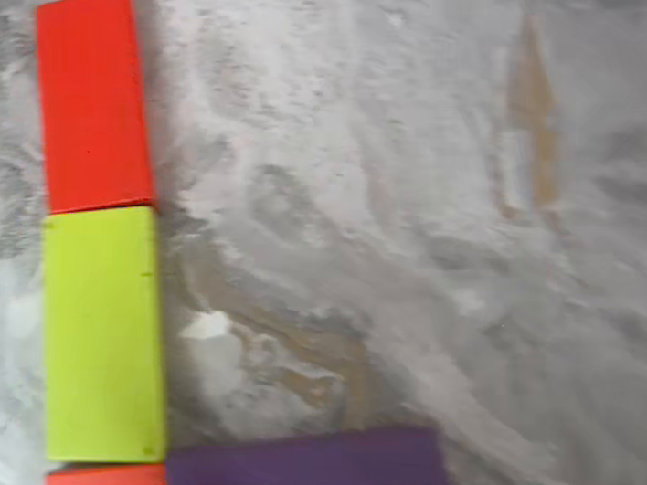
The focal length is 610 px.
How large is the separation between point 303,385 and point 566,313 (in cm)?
6.2

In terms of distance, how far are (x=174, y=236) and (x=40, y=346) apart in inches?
1.90

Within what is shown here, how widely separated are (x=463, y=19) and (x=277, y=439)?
117mm

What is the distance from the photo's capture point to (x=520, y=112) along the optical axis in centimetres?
18.9

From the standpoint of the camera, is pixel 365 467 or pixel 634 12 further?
pixel 634 12

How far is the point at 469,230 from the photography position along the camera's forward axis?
7.15 inches

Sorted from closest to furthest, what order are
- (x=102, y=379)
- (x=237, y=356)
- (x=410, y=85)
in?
(x=102, y=379)
(x=237, y=356)
(x=410, y=85)

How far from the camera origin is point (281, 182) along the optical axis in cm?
17.8

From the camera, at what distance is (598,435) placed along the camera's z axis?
0.175 m

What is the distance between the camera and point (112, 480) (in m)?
0.142

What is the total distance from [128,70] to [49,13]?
0.030m

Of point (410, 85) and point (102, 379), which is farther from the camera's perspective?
point (410, 85)

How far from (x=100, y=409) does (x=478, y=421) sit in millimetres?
90

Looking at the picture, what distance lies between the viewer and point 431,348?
0.572 feet

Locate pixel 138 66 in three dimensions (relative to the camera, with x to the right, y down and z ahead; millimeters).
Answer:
(-49, -46, 165)

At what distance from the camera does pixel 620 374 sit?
0.179 metres

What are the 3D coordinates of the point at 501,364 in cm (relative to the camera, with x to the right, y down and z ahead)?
(3.8, 2.7, 17.6)

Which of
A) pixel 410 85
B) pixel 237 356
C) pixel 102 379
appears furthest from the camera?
pixel 410 85

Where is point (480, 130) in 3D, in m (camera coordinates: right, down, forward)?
(0.036, -0.027, 0.187)

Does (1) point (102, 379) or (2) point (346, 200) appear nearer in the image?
(1) point (102, 379)

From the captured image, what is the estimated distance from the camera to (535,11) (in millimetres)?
196

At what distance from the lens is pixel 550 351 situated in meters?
0.178

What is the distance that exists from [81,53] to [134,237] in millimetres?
53
